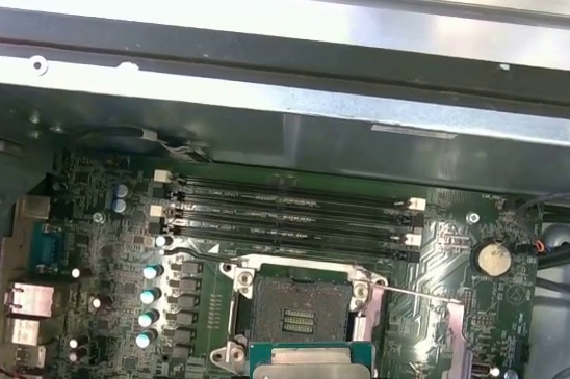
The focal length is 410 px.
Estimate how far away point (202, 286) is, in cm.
25.5
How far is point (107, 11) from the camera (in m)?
0.272
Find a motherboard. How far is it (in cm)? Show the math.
Position in the image: (185, 262)
Opposite edges: (53, 309), (529, 319)
Size in pixels = sqrt((529 - 53)^2 + (319 - 309)^2) = 476 px
Physical size ≈ 28.8 cm
Depth = focal length * physical size / size in pixels = 410 * 28.8 / 476 = 24.8 cm
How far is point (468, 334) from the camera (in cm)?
25.9
